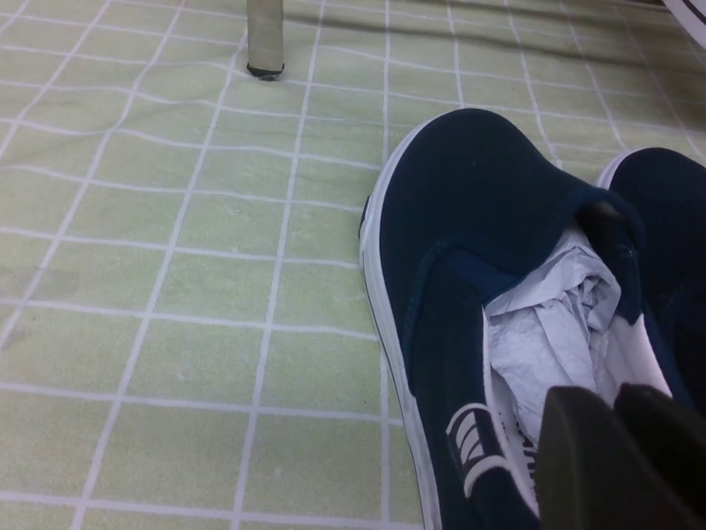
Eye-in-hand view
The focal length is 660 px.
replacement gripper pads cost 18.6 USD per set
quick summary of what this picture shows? Navy slip-on shoes with white soles, one with crumpled paper inside, sit on a pale green floor with a white grid pattern, with a furniture leg behind.
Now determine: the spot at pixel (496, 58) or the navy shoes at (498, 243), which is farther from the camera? The spot at pixel (496, 58)
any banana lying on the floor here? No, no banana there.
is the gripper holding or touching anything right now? The dark gripper tips are right over the opening of a navy slip-on, but I can't tell if they're touching it.
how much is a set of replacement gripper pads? 18.6 USD
